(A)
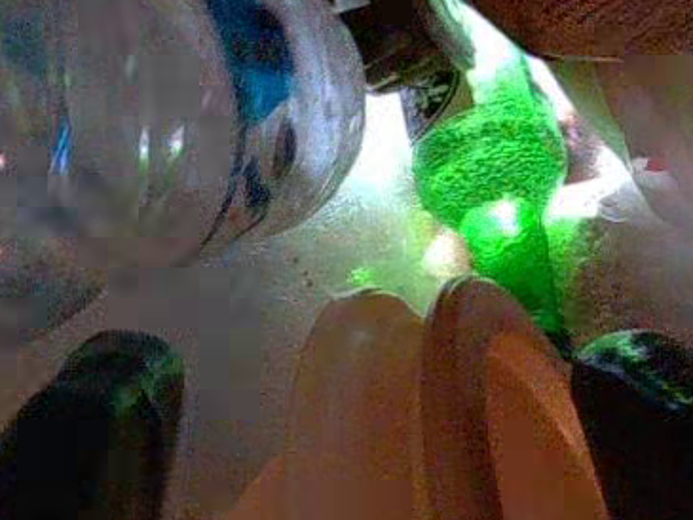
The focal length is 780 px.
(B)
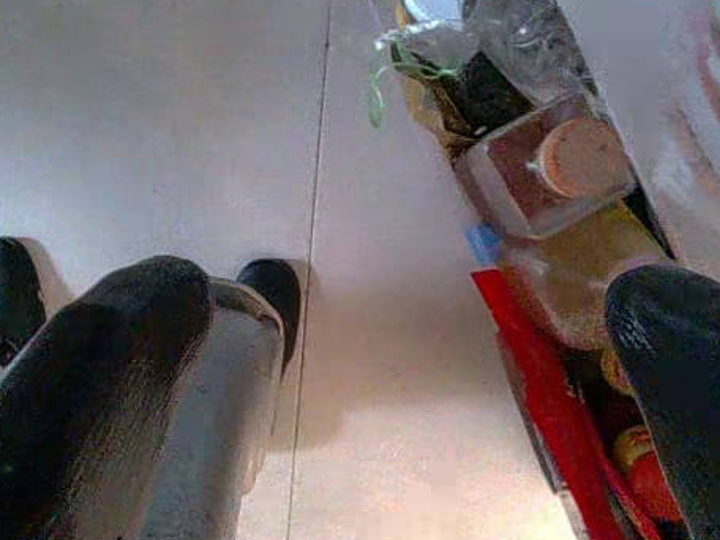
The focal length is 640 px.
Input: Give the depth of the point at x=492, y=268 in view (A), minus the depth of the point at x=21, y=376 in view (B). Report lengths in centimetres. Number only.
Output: 26.5
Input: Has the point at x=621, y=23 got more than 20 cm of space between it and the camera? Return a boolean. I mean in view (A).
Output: True
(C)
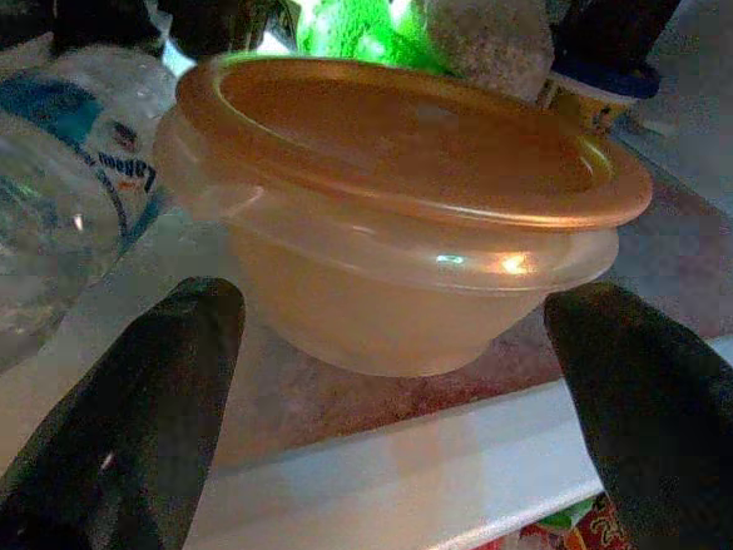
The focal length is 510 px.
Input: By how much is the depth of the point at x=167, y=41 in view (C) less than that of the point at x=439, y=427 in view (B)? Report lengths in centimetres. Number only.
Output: 38.1
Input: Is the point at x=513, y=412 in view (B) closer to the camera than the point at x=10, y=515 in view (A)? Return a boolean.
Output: False
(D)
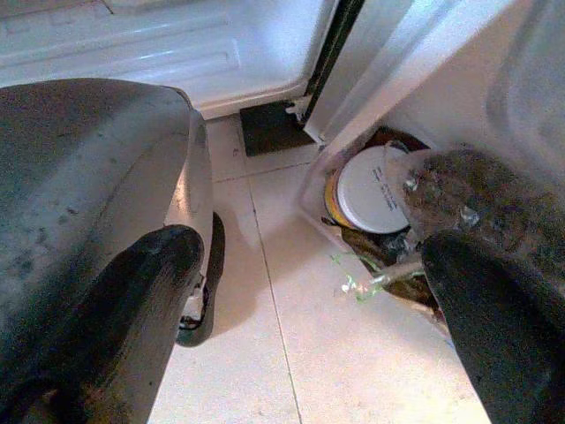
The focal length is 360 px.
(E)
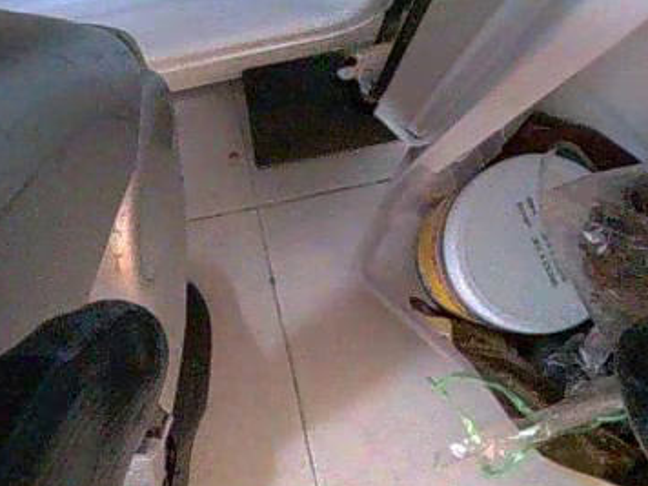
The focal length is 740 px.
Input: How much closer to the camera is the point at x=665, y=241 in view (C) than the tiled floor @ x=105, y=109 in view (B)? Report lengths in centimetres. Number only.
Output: 32.0
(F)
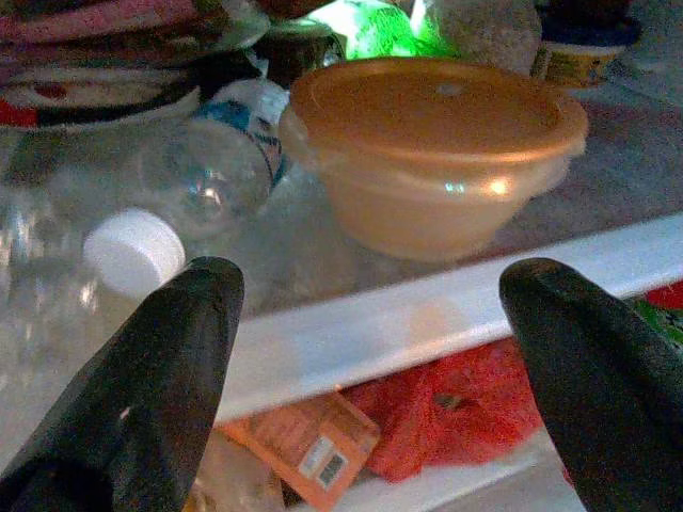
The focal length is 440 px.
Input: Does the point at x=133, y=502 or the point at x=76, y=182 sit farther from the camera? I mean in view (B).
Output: point at x=76, y=182
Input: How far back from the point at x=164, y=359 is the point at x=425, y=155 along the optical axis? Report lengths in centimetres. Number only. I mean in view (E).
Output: 25.0
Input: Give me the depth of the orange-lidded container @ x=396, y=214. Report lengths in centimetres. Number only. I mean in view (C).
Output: 9.8
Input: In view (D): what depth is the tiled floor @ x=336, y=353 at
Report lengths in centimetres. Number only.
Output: 53.8
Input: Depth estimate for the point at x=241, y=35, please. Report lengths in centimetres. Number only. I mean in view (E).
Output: 43.7
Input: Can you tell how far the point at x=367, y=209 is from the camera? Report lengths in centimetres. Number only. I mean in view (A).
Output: 35.0
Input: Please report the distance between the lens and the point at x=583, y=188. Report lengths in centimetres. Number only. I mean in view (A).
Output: 34.1
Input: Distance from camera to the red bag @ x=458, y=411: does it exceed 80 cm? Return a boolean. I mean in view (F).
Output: False
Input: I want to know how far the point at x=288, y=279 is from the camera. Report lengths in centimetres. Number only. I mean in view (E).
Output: 56.1
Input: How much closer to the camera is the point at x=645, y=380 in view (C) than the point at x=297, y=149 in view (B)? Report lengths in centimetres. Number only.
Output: 56.0
